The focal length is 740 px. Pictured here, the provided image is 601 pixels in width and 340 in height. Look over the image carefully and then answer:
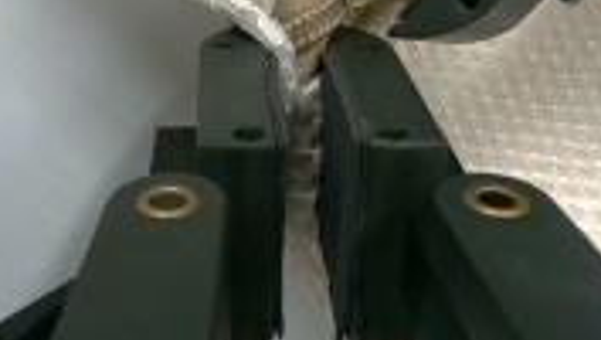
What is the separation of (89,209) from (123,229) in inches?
2.78

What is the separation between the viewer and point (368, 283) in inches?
2.79

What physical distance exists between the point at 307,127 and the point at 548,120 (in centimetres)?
5.7

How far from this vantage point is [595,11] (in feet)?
0.476

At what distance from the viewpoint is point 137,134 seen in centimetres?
13.1

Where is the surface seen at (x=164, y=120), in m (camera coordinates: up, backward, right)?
(0.009, -0.133, -0.025)

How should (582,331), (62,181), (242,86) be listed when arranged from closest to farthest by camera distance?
(582,331) → (242,86) → (62,181)

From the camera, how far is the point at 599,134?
0.129 m

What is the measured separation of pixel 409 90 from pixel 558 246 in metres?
0.023

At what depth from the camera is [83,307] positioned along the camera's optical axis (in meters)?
0.051

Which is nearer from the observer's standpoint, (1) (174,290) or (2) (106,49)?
(1) (174,290)

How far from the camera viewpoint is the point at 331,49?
0.282 feet

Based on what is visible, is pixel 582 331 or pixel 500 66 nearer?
pixel 582 331

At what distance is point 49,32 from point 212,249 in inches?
3.84

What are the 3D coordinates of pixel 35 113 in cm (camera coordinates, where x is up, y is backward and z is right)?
(1.0, -13.0, -4.8)

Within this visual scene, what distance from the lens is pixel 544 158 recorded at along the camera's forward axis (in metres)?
0.127

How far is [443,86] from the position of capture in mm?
133

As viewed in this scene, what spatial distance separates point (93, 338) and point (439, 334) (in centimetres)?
3.3

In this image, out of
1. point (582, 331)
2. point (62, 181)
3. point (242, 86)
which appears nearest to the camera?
point (582, 331)

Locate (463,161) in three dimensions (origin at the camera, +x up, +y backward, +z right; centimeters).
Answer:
(0.2, -12.6, 2.7)

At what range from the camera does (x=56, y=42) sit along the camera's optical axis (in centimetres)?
13.7

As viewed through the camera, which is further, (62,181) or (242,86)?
(62,181)
